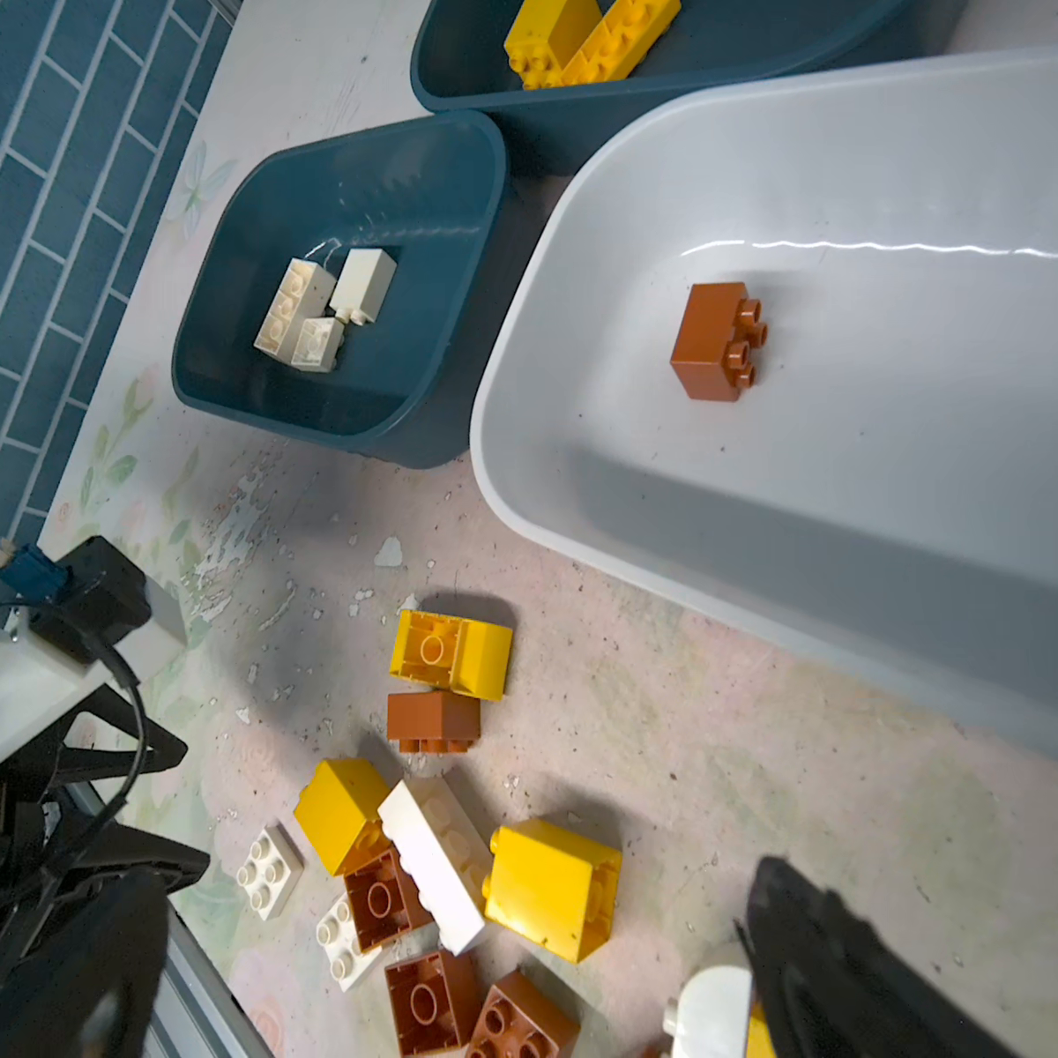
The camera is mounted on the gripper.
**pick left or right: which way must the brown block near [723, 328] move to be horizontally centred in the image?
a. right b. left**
b. left

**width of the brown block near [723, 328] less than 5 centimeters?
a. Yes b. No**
a. Yes

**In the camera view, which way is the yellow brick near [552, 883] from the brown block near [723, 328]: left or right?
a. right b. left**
b. left

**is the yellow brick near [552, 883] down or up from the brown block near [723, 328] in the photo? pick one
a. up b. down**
b. down

